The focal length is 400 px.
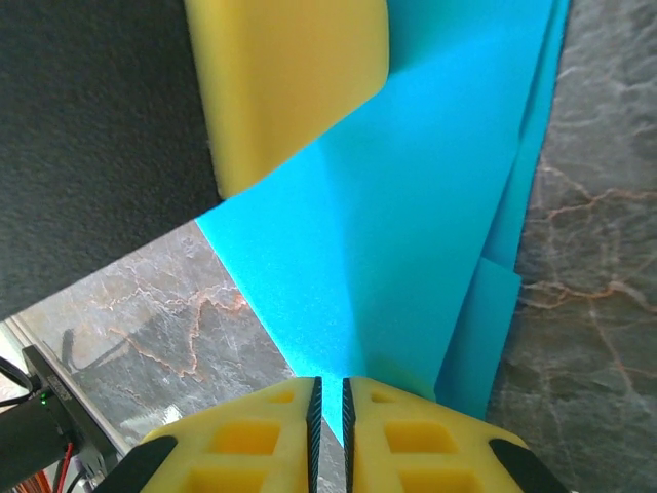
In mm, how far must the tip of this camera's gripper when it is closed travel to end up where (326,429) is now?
31

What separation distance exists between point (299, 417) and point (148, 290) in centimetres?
12.8

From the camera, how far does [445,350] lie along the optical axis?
0.080 m

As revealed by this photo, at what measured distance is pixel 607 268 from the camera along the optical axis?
59 mm

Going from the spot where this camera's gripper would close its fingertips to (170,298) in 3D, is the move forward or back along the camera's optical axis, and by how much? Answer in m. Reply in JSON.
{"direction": "forward", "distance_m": 0.067}

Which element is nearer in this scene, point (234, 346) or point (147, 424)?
point (234, 346)

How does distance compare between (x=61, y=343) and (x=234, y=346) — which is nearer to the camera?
(x=234, y=346)

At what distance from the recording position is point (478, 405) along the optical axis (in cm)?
7.9

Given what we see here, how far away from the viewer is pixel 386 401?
7.7 cm

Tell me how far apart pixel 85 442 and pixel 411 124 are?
0.391 m

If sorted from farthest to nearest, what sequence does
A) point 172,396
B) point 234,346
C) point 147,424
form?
point 147,424 → point 172,396 → point 234,346

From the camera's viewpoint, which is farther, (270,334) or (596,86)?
(270,334)

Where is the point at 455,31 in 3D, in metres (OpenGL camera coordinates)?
(0.019, 0.032, -0.061)

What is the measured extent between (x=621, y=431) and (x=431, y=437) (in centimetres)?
3.0

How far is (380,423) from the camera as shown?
0.068 meters

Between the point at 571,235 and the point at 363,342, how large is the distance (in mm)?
50

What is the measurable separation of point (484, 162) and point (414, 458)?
1.85 inches

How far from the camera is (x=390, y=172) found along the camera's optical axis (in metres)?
0.076

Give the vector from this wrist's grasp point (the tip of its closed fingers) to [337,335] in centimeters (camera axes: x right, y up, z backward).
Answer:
(0.1, 1.3, -0.4)

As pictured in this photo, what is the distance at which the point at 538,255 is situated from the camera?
0.065 meters

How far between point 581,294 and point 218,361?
125mm

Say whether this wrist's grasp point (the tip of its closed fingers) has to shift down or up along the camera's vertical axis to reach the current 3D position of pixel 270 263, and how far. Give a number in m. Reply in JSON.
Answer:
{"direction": "up", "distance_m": 0.030}

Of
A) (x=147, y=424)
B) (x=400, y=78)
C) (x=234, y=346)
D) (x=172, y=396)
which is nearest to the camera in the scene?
(x=400, y=78)

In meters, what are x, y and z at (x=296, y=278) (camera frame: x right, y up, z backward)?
(-0.009, -0.009, -0.100)

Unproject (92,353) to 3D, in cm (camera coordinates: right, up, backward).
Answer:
(-16.2, -7.4, -26.8)

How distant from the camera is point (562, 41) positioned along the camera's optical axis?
5.4 centimetres

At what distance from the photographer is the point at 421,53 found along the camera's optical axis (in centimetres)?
6.5
